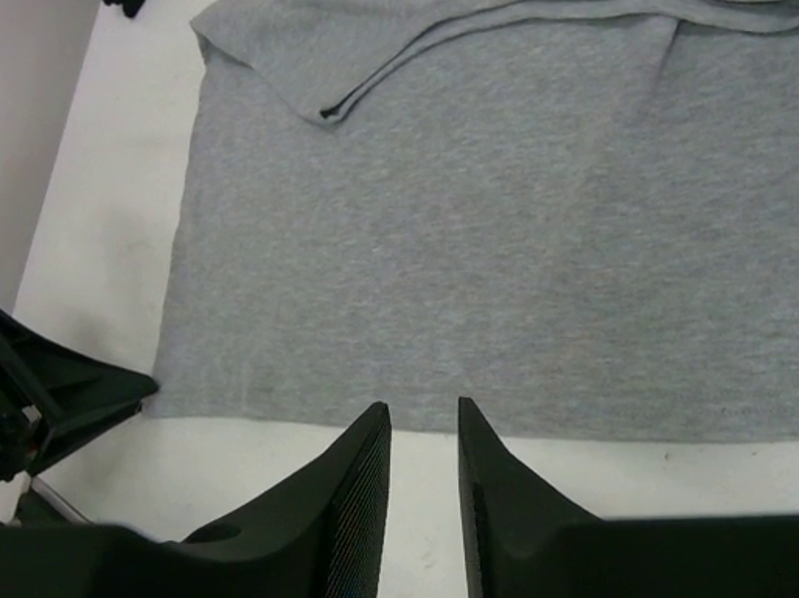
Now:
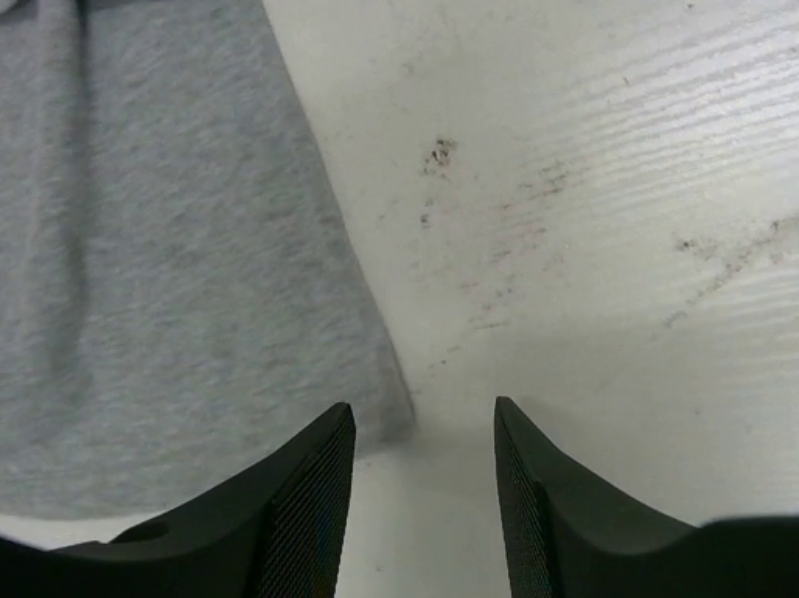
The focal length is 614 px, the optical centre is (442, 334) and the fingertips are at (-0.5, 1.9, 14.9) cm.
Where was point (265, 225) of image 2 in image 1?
out of view
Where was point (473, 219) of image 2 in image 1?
out of view
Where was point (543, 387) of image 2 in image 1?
out of view
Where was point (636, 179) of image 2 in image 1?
out of view
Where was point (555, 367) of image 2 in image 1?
out of view
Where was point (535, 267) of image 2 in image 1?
out of view
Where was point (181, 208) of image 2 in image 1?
[717, 194]
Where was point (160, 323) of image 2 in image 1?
[658, 282]
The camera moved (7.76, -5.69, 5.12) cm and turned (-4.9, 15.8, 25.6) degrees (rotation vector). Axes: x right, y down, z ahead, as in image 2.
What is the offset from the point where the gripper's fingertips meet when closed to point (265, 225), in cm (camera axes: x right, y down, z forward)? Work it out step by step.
In image 1: out of view, so can't triangulate
Estimated depth ≈ 18.6 cm
Right of the camera = (x - centre x) · depth / focal length = (265 - 442) · 18.6 / 614 = -5.4 cm
Down from the camera = (y - centre y) · depth / focal length = (225 - 334) · 18.6 / 614 = -3.3 cm
Offset = (right, down, depth) - fingertips = (-5.4, -3.3, 18.6) - (-0.5, 1.9, 14.9) = (-4.9, -5.2, 3.7) cm
Would closing now pinch that exact spot? no
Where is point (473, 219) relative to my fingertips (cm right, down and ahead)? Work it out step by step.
In image 1: out of view, so can't triangulate
Estimated depth ≈ 16.4 cm
Right of the camera = (x - centre x) · depth / focal length = (473 - 442) · 16.4 / 614 = 0.8 cm
Down from the camera = (y - centre y) · depth / focal length = (219 - 334) · 16.4 / 614 = -3.1 cm
Offset = (right, down, depth) - fingertips = (0.8, -3.1, 16.4) - (-0.5, 1.9, 14.9) = (1.3, -5.0, 1.5) cm
Would closing now pinch that exact spot? no
